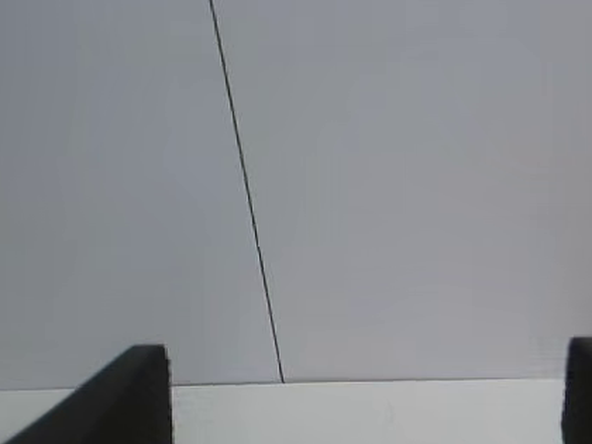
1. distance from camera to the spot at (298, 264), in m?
0.577 m
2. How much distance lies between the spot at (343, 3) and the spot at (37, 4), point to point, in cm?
19.8 cm
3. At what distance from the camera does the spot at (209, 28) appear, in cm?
48.2 cm
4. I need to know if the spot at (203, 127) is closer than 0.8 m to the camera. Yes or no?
Yes
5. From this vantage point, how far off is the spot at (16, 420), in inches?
25.5 in
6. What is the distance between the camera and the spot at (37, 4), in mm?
485 mm
